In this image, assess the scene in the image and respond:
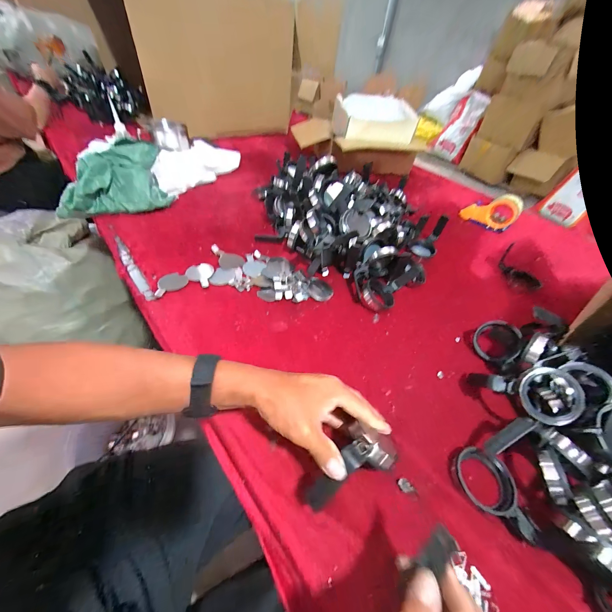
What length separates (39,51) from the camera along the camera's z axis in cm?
146.0

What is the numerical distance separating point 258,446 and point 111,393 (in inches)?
7.13

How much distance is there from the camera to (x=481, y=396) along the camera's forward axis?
1.469 feet

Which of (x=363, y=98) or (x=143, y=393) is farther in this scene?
(x=363, y=98)

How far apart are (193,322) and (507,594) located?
55.2 cm

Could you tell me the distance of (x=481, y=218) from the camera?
0.882 m

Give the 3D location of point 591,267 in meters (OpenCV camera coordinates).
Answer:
(0.903, -0.121, 0.829)

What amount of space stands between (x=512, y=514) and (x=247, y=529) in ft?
1.263

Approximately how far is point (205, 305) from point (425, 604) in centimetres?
48.3

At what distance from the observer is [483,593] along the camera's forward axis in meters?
0.275

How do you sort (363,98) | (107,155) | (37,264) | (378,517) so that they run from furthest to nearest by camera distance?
(363,98)
(37,264)
(107,155)
(378,517)

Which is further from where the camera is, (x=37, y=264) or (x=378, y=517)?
(x=37, y=264)

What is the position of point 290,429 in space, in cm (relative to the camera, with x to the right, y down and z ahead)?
(-1.6, 12.4, 26.5)

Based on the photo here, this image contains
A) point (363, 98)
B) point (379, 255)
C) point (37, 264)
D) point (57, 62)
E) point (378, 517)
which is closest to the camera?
point (378, 517)

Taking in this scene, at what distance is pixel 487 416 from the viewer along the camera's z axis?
429 millimetres

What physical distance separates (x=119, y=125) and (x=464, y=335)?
4.551 feet

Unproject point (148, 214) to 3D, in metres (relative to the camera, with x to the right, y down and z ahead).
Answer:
(-0.428, -0.248, 0.711)

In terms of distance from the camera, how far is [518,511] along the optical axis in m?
0.309

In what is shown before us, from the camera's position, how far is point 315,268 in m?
0.615

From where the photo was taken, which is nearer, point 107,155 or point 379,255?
point 379,255

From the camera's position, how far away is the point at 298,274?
574 mm

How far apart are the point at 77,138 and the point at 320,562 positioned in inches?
69.63

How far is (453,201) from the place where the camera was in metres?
1.066
